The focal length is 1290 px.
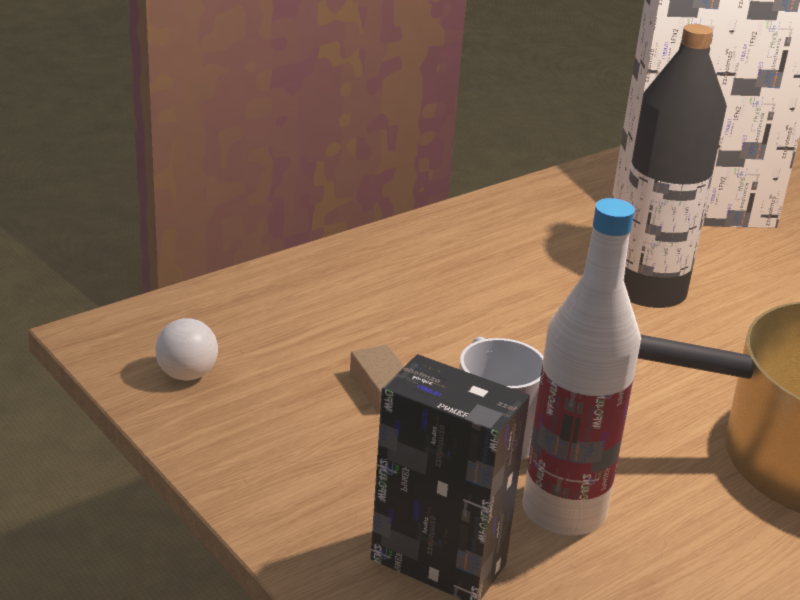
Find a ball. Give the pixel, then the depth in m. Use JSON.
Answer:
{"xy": [186, 349], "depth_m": 1.242}

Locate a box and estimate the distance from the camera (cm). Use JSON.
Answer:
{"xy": [447, 476], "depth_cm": 99.3}

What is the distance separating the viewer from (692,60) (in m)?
1.327

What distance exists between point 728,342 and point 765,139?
30.6 centimetres

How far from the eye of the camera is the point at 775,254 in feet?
5.171

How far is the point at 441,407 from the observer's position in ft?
3.182

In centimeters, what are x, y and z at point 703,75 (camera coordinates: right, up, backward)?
(31.2, 23.1, -132.9)

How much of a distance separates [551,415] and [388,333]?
34.0cm

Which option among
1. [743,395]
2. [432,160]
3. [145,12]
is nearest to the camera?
[743,395]

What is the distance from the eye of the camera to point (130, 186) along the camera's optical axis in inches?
117.34

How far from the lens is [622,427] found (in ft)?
3.552

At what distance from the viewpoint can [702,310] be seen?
145.4 cm

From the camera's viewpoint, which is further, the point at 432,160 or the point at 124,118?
the point at 124,118

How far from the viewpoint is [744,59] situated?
59.46 inches

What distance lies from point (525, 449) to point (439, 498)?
0.698ft

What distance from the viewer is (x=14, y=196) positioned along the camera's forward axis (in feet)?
9.531

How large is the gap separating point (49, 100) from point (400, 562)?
2.580m

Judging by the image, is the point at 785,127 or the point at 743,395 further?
the point at 785,127

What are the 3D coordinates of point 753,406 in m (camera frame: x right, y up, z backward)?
(0.320, -0.096, -1.170)
